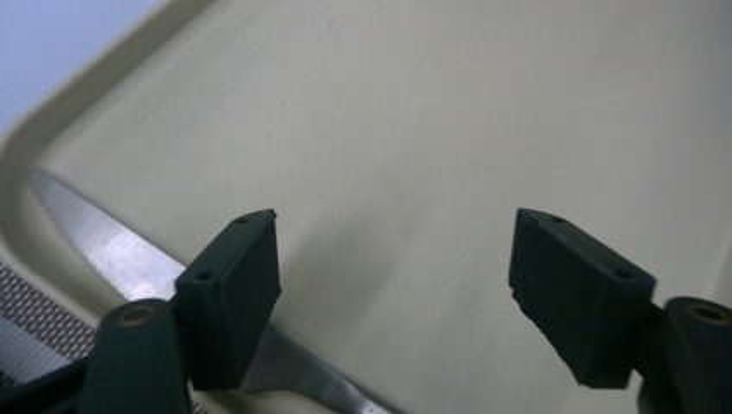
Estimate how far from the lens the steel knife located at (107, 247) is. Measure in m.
0.127m
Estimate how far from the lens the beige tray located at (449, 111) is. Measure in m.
0.168m
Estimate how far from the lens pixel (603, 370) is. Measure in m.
0.075m
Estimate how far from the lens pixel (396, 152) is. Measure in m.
0.158m
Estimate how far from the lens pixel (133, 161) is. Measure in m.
0.134m
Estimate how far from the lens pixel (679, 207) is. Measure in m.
0.187m
